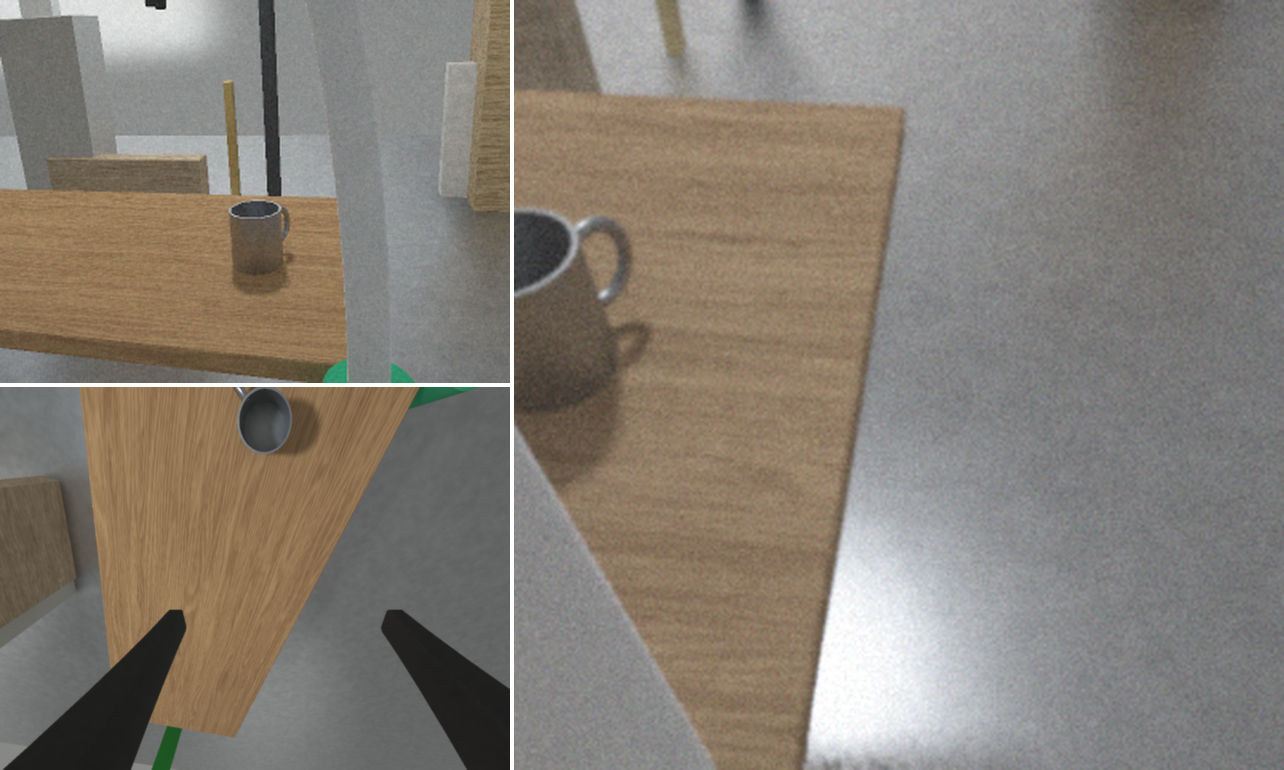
Depth to the mug at [264, 419], please. Answer in inches.

Close to 14.7 inches.

I need the actual distance from the mug at [264, 419] to the surface at [143, 422], not the on-screen one. Answer in inches.

Best guess: 8.8 inches.

distance camera the surface at [466, 559]
Answer in inches.

Around 51.6 inches.

depth from camera for the surface at [143, 422]
Answer in inches.

Roughly 15.2 inches from the viewpoint.

